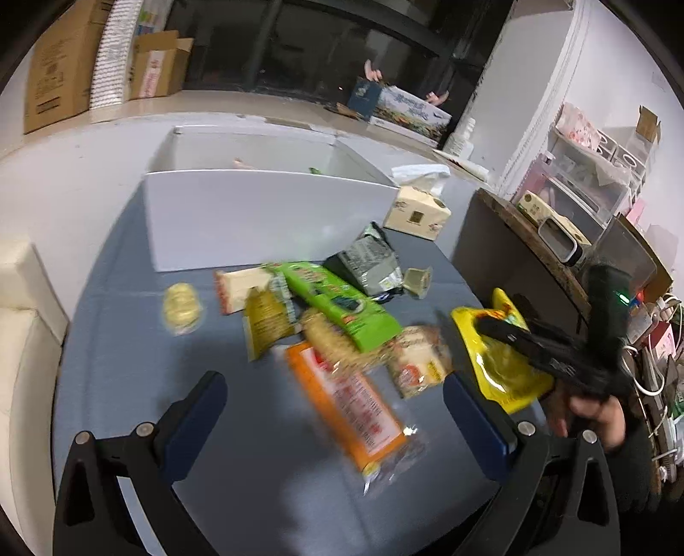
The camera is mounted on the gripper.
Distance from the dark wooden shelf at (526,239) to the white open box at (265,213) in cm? About 61.0 centimeters
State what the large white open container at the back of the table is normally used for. It is normally used for holding or storing items.
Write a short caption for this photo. Grippers work over a table scattered with colourful packets.
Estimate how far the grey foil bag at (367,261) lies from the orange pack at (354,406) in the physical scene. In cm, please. About 15.7 centimeters
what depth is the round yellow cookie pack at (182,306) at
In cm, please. About 20.4 centimeters
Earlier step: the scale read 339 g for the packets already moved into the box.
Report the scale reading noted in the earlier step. The scale read 339 g.
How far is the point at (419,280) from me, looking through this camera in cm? About 33.2 centimeters
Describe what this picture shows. Assorted packaged items lie on a blue-grey table in front of a white open box, with dark gripper jaws at the bottom edge and another black gripper holding a yellow packet on the right.
